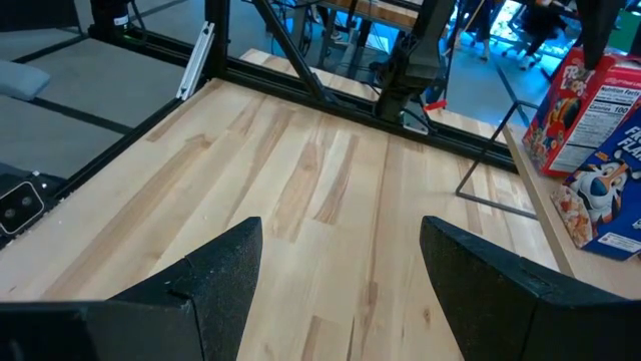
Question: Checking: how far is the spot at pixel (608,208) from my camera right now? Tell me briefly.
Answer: 0.27 m, roughly.

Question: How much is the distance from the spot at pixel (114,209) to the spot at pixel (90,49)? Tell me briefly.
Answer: Straight line: 2.66 m.

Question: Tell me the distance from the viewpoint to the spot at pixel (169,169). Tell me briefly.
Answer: Close to 0.45 m.

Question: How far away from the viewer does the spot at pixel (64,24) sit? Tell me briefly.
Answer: The spot at pixel (64,24) sits about 2.46 m away.

